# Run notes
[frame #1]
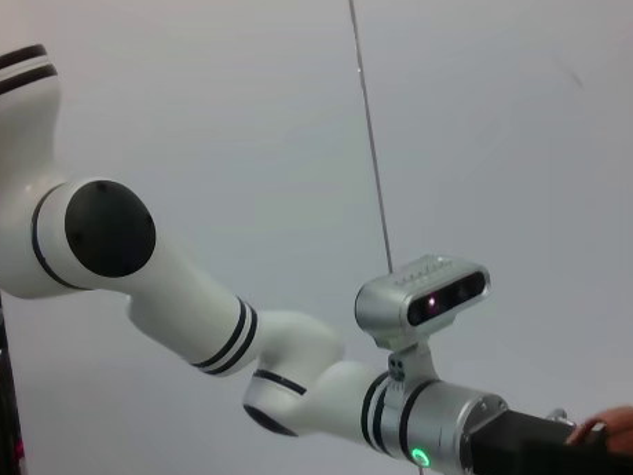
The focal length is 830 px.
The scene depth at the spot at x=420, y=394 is 0.538 m.
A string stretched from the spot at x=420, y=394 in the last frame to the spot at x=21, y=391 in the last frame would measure 0.461 m.
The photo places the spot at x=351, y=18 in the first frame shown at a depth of 0.835 m.
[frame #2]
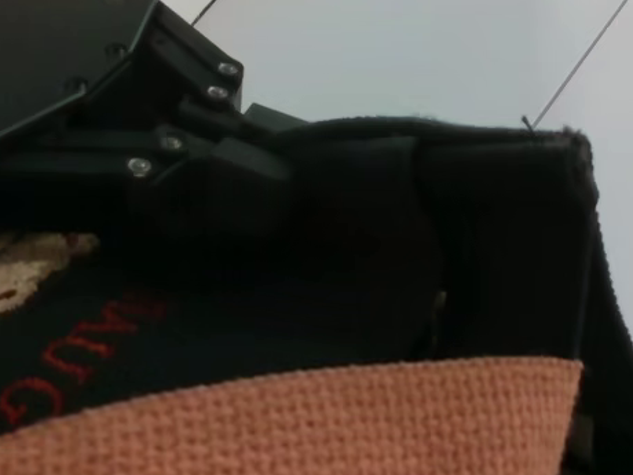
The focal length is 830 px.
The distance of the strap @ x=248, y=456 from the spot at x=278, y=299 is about 0.064 m.
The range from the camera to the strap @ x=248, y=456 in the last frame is 0.104 m.
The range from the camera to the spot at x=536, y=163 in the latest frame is 0.134 m.
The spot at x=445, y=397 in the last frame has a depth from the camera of 0.118 m.
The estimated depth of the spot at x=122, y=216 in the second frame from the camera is 0.179 m.
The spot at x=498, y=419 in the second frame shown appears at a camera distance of 0.119 m.
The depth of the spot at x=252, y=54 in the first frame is 0.828 m.
